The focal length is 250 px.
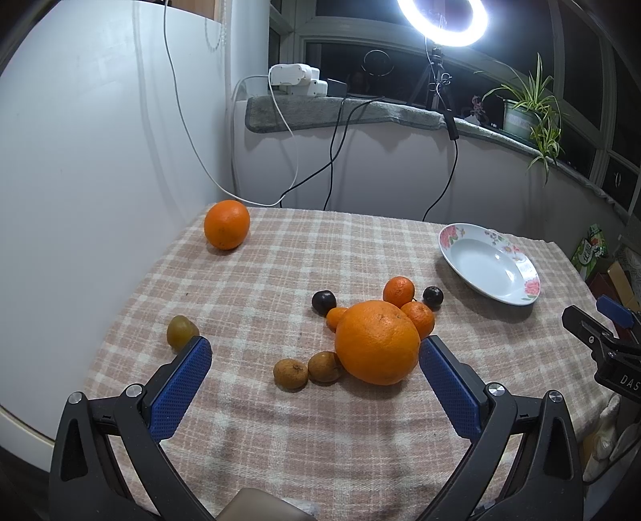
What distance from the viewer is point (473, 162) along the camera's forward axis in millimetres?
456

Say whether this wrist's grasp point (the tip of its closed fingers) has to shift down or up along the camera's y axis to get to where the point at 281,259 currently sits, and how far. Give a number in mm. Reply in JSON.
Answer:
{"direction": "up", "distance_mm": 43}

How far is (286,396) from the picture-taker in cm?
17.9

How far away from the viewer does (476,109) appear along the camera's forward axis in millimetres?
840

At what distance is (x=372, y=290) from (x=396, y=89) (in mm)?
1193

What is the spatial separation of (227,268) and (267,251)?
6.0cm

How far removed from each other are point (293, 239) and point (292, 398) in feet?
0.736

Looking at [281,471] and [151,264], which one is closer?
[281,471]

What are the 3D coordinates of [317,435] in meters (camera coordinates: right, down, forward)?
(0.001, 0.125, 0.153)

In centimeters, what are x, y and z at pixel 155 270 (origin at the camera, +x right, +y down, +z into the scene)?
(-22.0, 0.6, 28.7)

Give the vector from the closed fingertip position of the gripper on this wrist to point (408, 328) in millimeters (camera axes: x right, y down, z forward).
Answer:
(69, 11, 39)

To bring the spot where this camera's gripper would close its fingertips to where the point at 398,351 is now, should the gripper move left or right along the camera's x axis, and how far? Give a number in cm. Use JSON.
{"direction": "right", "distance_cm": 5.6}

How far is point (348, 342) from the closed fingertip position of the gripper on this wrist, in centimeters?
4.7

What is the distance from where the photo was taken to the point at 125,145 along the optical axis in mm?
203

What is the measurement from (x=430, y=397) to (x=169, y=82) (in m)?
0.500

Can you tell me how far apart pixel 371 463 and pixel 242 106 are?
61.0cm

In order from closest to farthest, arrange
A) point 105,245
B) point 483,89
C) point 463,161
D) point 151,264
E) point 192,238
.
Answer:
point 105,245 → point 151,264 → point 192,238 → point 463,161 → point 483,89

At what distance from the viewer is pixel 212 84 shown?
353mm

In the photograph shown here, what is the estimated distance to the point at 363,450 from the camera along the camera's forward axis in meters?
0.142

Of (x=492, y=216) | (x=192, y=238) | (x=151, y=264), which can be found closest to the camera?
(x=151, y=264)

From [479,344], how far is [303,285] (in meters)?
0.211

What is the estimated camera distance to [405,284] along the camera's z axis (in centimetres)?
23.9

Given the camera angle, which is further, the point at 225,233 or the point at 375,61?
the point at 375,61

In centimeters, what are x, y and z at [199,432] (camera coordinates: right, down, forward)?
(-9.1, 13.0, 14.4)

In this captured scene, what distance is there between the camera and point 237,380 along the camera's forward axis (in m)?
0.185

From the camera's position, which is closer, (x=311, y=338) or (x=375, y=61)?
(x=311, y=338)

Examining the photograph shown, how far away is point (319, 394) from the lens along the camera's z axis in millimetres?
182
